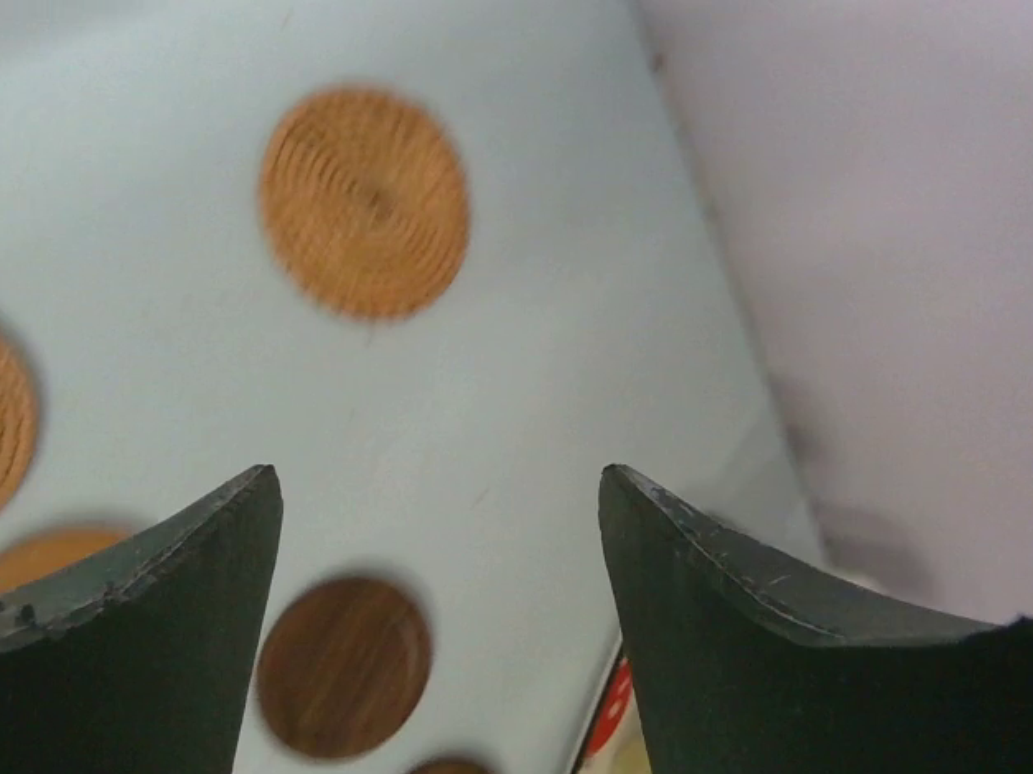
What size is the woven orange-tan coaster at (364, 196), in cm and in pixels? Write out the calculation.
Real size ~ 10.5 cm
Edge pixels: (364, 88), (364, 317)
Apparent size = 317 - 88 = 229 px
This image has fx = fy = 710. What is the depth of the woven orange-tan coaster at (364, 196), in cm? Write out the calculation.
Depth = focal length * real size / apparent size = 710 * 10.5 / 229 = 32.6 cm
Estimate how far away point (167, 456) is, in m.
0.290
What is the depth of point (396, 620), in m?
0.347
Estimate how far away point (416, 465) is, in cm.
35.2
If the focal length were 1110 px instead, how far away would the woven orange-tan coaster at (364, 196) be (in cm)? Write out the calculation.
Depth = focal length * real size / apparent size = 1110 * 10.5 / 229 = 50.9 cm
